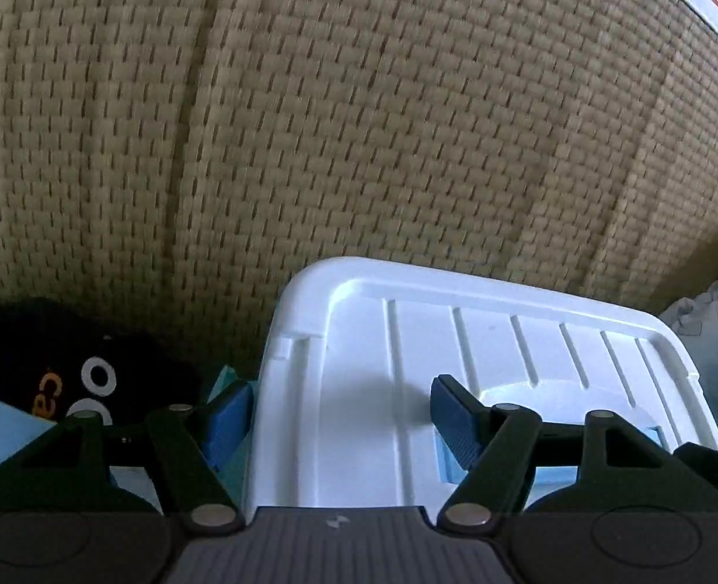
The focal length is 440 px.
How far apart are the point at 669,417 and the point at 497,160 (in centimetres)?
20.7

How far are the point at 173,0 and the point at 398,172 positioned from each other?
0.611ft

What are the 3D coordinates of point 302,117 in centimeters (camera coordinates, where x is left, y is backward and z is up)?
(3.5, -25.5, 10.8)

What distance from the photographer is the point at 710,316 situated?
30.6 cm

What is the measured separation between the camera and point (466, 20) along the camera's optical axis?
0.234 meters

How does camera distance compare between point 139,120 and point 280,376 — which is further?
point 139,120

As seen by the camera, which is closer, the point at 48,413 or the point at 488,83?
the point at 48,413

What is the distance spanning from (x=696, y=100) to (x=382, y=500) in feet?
1.367

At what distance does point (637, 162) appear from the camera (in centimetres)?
31.1

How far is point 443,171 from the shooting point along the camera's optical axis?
293 mm

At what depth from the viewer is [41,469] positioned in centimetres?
6.2

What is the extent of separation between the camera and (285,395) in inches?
5.63

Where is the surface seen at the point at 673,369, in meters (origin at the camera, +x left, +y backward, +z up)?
(-0.187, -0.208, -0.047)

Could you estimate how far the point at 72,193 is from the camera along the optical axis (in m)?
0.252

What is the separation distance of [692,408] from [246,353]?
325mm

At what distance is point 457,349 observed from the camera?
0.592 feet

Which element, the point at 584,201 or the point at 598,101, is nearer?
the point at 598,101
